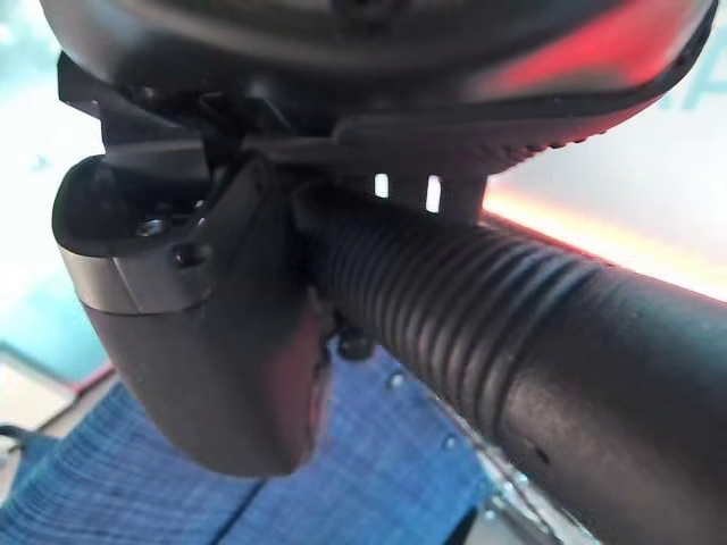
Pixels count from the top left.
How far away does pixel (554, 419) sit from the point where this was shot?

The range from the camera to pixel (554, 419) is 4.7 cm.

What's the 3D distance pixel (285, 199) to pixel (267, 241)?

Pixel (267, 241) lies at a distance from pixel (285, 199) of about 1.3 cm.

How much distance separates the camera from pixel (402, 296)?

Pixel (402, 296) sits 6.4 cm from the camera.

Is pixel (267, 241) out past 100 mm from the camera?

no

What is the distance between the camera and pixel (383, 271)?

From the lens, pixel (383, 271) is about 6.8 cm away.

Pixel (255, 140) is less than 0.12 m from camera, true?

yes

